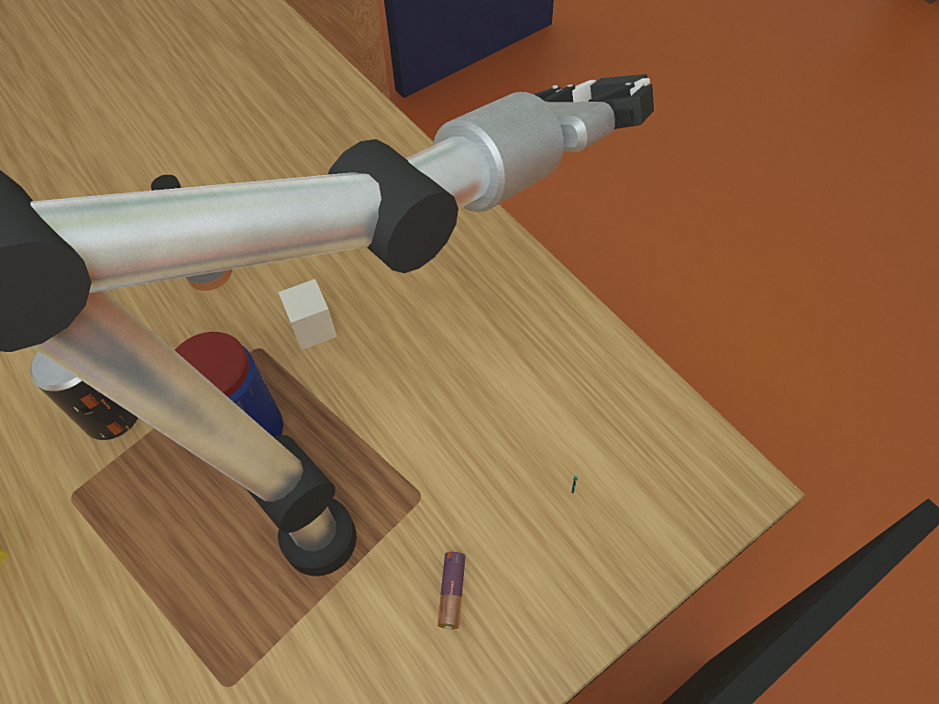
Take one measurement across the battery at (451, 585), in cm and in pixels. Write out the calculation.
Actual size ≈ 7.2 cm
Endpoints: (448, 628), (455, 552)
Size in the image = sqrt((455 - 448)^2 + (628 - 552)^2) = 76 px
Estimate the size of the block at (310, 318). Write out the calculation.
Actual size ≈ 7.3 cm
Endpoints: (297, 285), (320, 342)
Size in the image = sqrt((320 - 297)^2 + (342 - 285)^2) = 61 px
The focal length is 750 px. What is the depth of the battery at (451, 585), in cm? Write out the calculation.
Distance = focal length * actual size / size in the image = 750 * 7.2 / 76 = 71.1 cm
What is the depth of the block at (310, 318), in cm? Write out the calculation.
Distance = focal length * actual size / size in the image = 750 * 7.3 / 61 = 89.8 cm
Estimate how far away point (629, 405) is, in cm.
85.2
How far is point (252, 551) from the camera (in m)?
0.77
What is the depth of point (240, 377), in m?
0.71
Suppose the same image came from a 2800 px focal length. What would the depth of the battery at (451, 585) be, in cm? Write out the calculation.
Distance = focal length * actual size / size in the image = 2800 * 7.2 / 76 = 265.3 cm
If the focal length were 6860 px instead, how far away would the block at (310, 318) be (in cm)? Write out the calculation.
Distance = focal length * actual size / size in the image = 6860 * 7.3 / 61 = 821.0 cm
